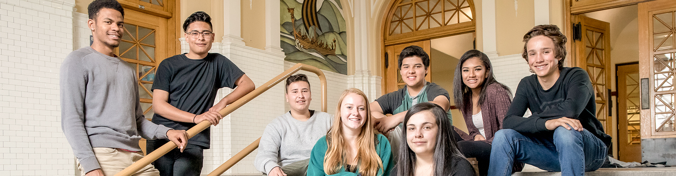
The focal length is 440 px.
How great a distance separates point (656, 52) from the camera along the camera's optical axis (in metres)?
5.12

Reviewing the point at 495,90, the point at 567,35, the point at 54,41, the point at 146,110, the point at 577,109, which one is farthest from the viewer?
the point at 567,35

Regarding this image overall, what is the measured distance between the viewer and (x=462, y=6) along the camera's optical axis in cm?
664

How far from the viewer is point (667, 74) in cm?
506

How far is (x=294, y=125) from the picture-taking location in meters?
2.34

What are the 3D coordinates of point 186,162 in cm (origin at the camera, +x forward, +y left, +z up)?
(206, 70, -35)

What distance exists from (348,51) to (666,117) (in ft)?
14.1

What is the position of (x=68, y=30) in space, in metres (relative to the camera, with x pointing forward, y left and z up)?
(3.76, 2.29, 0.49)

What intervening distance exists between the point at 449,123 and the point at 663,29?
4601 mm

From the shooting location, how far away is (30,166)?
136 inches

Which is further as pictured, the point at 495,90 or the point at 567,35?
the point at 567,35

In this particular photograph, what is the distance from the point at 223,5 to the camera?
5.01 meters

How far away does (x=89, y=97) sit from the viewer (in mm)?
1592

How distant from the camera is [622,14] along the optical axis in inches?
291

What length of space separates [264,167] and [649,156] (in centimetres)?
474

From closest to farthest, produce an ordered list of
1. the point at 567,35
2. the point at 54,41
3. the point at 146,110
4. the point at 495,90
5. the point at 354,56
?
the point at 495,90, the point at 54,41, the point at 146,110, the point at 567,35, the point at 354,56

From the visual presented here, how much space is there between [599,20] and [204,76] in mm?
5609

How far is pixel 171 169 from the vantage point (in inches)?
81.2

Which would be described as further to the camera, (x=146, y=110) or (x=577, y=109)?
(x=146, y=110)

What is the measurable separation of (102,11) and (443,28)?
567 centimetres

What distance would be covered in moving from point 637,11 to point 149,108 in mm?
7796

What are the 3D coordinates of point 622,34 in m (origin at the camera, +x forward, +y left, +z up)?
(8.02, -5.16, 0.97)

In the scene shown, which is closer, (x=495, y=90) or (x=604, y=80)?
(x=495, y=90)
